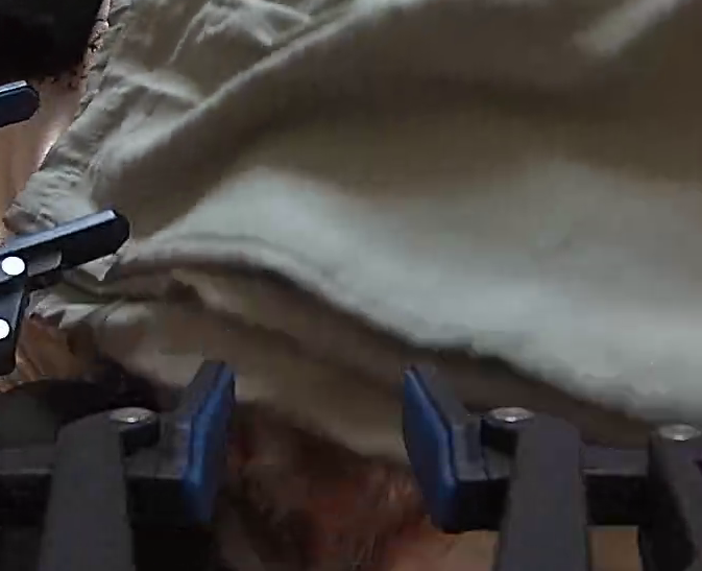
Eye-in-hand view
### How far is point (141, 429) from me, looking through this camera? In cm, please. No need to be exact. Answer in JSON.
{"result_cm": 10}

### In three-dimensional space, how far apart are point (67, 111) and point (0, 77)? In cm, please. No need to be exact. Answer in JSON.
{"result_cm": 10}

### ok so point (565, 17) and point (67, 111), which one is further away from the camera in this shot
Answer in JSON.
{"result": "point (67, 111)"}

